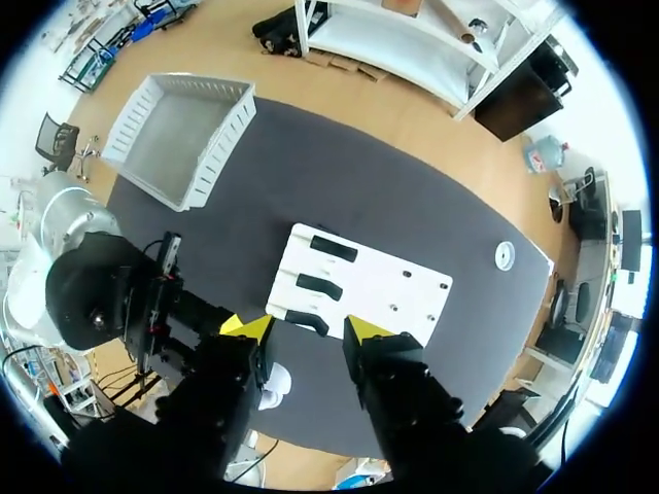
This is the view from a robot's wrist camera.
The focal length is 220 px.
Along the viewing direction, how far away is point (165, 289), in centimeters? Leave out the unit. 12.4
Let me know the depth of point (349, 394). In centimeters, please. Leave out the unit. 33.9
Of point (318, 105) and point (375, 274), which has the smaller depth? point (375, 274)
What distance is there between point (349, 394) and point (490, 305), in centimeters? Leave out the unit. 34.3
